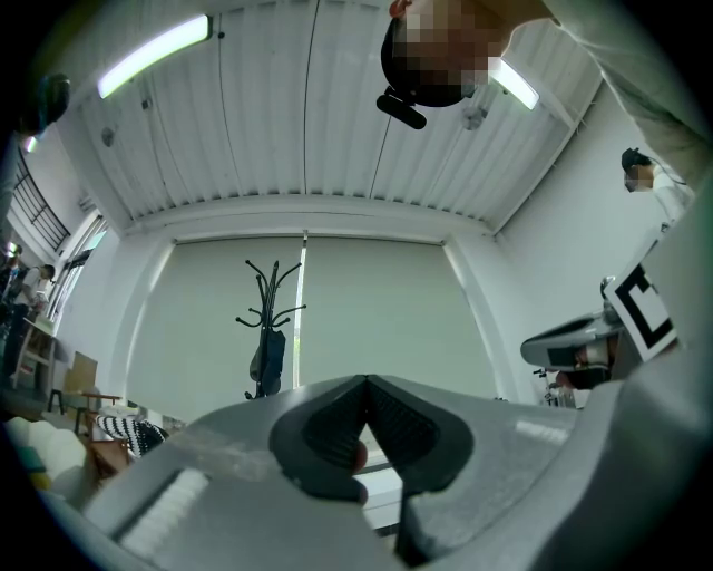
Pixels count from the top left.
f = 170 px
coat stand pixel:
271,323
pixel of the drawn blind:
378,323
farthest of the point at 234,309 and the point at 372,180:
The point at 372,180.
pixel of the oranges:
Oranges not visible.
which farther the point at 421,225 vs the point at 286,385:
The point at 421,225.
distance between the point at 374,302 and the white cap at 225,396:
Not in this picture.
